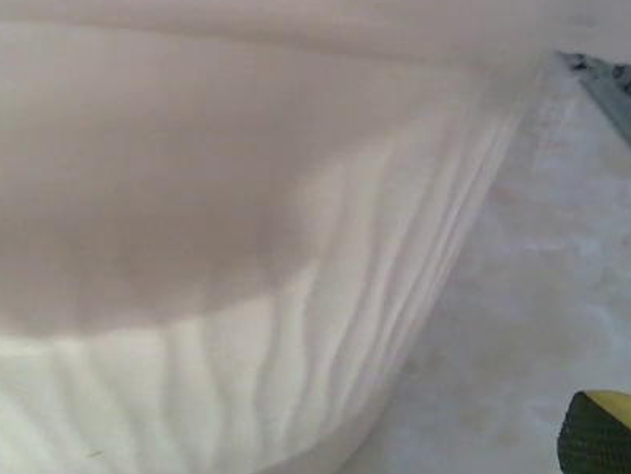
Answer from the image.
pixel (127, 267) depth (from camera) - 4 in.
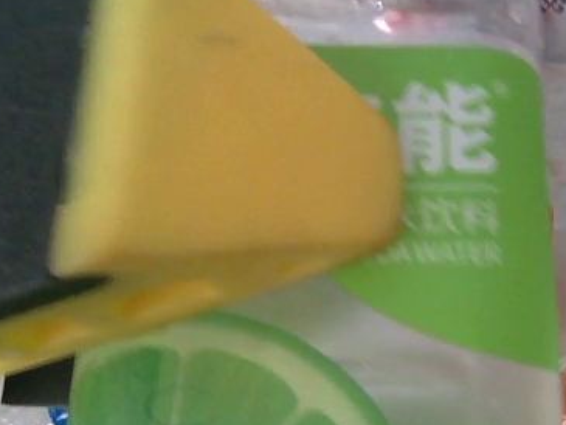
pixel (264, 334) depth (from camera) - 3 in.
